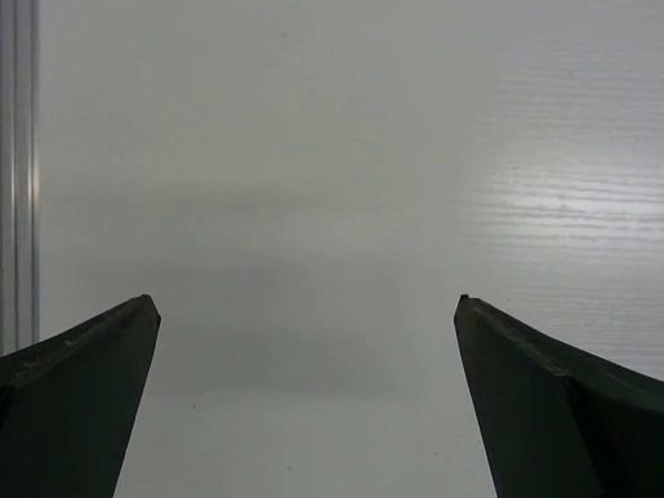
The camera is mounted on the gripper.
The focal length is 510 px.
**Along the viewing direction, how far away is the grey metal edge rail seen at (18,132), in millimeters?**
327 millimeters.

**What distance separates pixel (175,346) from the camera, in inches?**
Depth: 12.2 inches.

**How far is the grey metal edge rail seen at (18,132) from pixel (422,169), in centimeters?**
About 26.3 centimeters apart.

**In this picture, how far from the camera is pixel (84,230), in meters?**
I'd say 0.316 meters.

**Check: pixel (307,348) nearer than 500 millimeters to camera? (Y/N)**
Y

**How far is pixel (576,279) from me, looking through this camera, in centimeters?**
27.1 centimeters or so.

